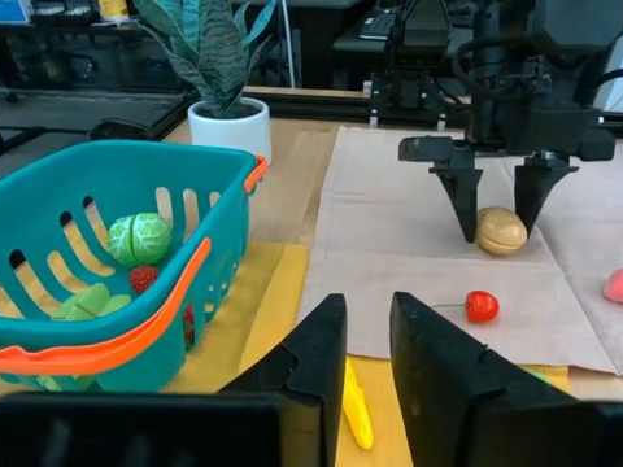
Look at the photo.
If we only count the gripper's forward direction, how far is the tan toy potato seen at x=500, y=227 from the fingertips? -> About 26.4 centimeters along the axis.
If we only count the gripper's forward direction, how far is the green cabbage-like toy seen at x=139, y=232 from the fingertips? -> About 23.4 centimeters along the axis.
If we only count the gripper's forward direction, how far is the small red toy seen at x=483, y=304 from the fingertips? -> About 18.3 centimeters along the axis.
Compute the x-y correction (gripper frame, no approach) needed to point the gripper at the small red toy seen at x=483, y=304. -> The sideways and vertical offset from the gripper's axis to the small red toy seen at x=483, y=304 is 10.7 centimeters right and 9.9 centimeters down.
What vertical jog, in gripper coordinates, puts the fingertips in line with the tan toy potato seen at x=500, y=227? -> The up/down offset of the tan toy potato seen at x=500, y=227 from the tool axis, in gripper coordinates, is 6.6 centimeters down.
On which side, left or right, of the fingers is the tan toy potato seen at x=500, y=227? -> Easy: right.
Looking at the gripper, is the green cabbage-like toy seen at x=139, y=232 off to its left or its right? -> The answer is left.
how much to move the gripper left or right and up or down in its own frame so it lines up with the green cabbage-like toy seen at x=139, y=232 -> Move the gripper 16.8 centimeters left and 6.0 centimeters down.
